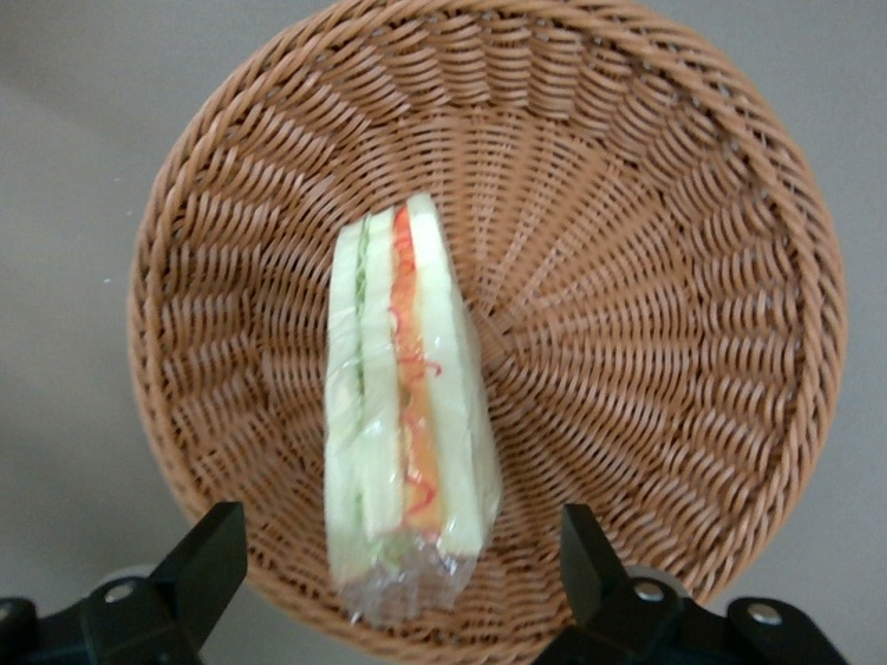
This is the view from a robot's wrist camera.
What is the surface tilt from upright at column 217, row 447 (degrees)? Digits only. 32
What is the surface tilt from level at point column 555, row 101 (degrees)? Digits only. 61
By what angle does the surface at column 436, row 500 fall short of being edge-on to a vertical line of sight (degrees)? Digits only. 54
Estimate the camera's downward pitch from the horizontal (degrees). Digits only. 79
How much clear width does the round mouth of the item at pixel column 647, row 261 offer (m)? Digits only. 0.271
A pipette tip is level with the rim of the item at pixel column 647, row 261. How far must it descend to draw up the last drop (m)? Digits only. 0.045
